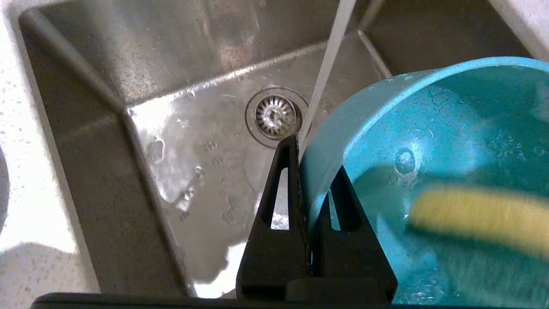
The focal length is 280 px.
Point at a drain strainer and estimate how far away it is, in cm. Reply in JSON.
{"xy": [277, 106], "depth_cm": 48.2}
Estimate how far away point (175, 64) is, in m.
0.414
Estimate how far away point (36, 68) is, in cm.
24.9
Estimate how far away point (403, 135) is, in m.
0.153
